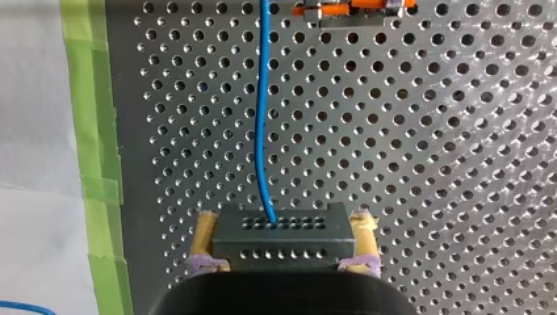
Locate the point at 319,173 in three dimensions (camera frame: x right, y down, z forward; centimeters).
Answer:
(3.4, 0.5, 33.5)

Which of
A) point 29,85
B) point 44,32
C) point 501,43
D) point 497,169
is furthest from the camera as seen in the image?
point 29,85

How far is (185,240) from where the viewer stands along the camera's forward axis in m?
0.387

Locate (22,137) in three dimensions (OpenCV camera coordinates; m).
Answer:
(-0.248, -0.030, 0.382)

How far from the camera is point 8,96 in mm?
369

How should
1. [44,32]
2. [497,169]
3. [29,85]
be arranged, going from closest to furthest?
[497,169]
[44,32]
[29,85]

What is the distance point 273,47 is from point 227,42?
0.120 ft

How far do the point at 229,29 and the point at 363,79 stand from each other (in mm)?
110

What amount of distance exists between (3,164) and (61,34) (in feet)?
0.527

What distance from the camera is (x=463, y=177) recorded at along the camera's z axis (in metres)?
0.316

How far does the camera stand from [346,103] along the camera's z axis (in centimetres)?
31.0

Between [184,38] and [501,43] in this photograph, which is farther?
[184,38]

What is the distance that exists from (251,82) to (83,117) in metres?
0.160

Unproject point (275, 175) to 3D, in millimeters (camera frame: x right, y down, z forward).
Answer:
(-4, 6, 343)

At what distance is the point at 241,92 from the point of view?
1.054 feet

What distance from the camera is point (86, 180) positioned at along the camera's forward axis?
0.381 metres

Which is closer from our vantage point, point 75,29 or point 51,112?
point 75,29

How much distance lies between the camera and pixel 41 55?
13.57 inches

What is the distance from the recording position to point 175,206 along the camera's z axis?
374 mm

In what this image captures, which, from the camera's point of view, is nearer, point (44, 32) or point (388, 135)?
point (388, 135)

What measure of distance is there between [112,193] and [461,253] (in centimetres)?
32.4

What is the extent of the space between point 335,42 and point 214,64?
9.7cm

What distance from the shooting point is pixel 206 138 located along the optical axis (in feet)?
1.121
